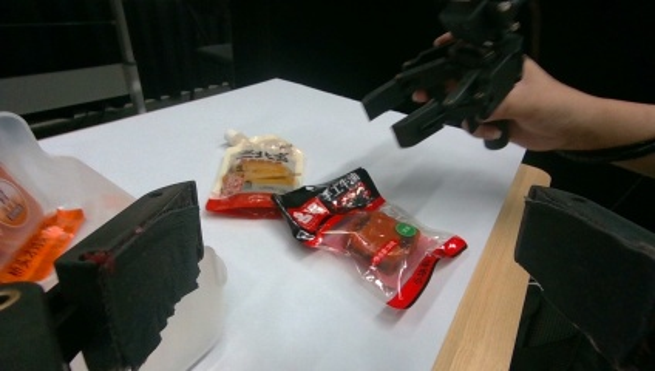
What's the camera's distance to point column 379, row 209?
A: 330 mm B: 159 mm
A
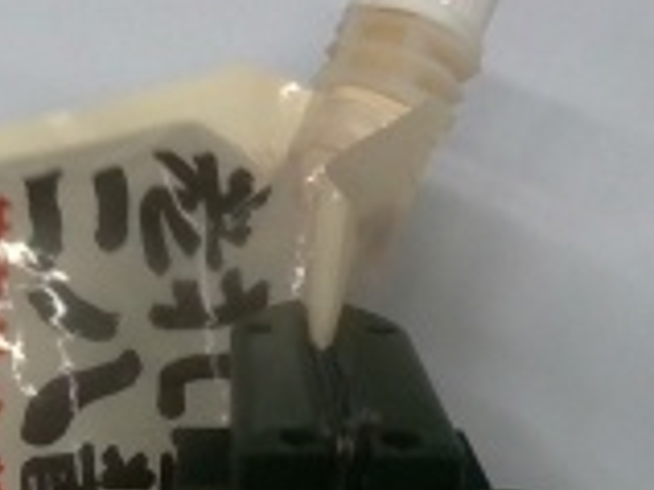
What's the camera's distance to point column 146, row 30?
A: 165 mm B: 356 mm C: 768 mm D: 77 mm
A
